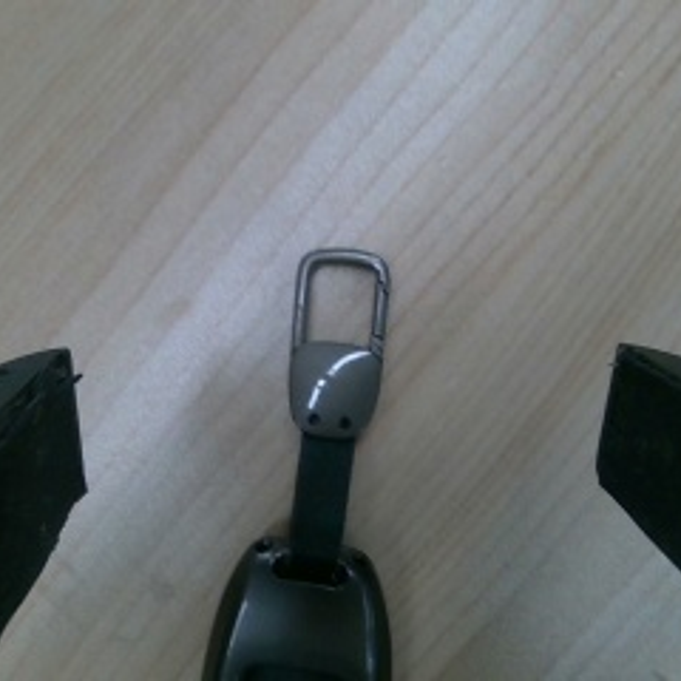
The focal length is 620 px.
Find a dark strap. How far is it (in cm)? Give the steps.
Pixel: (327, 455)
Opposite edges: (310, 580), (328, 439)
Apparent size = √((328 - 310)² + (580 - 439)²) = 142 px
True size ≈ 3.1 cm
Depth = focal length × true size / apparent size = 620 × 3.1 / 142 = 13.5 cm
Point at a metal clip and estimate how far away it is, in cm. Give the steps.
Pixel: (336, 367)
Opposite edges: (332, 435), (345, 251)
Apparent size = √((345 - 332)² + (435 - 251)²) = 184 px
True size ≈ 4.2 cm
Depth = focal length × true size / apparent size = 620 × 4.2 / 184 = 14.2 cm
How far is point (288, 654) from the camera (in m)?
0.130
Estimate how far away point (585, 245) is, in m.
0.140
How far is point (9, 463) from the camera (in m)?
0.076
